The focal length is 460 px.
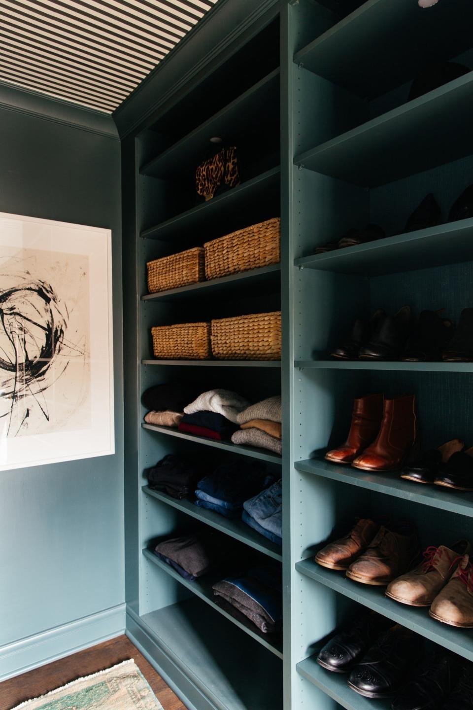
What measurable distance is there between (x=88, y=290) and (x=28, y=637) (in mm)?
1642

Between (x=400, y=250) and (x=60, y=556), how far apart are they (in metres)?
2.04

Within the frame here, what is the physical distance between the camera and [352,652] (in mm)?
1358

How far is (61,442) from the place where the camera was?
87.0 inches

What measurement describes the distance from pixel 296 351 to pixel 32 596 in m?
1.75

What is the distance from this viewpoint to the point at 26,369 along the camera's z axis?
211 centimetres

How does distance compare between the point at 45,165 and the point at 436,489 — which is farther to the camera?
the point at 45,165

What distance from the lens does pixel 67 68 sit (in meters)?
1.94

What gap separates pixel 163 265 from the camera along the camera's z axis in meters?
2.14

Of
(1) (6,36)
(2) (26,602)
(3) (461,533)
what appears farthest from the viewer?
(2) (26,602)

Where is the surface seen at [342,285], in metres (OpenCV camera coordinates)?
(0.35, -0.23, 1.53)

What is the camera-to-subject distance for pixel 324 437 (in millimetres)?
1487

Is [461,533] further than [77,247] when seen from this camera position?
No

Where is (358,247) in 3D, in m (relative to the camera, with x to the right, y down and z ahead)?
(0.32, -0.29, 1.22)

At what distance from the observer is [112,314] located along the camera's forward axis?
237 cm

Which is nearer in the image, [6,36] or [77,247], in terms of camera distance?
[6,36]

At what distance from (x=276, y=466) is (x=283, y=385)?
781 mm

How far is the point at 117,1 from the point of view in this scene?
61.2 inches

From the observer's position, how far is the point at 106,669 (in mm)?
2059

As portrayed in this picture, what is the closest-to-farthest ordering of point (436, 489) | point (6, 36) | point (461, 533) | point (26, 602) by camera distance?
point (436, 489), point (461, 533), point (6, 36), point (26, 602)

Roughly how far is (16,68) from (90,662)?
265cm

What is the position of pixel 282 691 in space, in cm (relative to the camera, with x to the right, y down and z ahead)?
(17, 127, 174)

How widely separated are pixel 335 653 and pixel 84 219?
2.10 meters
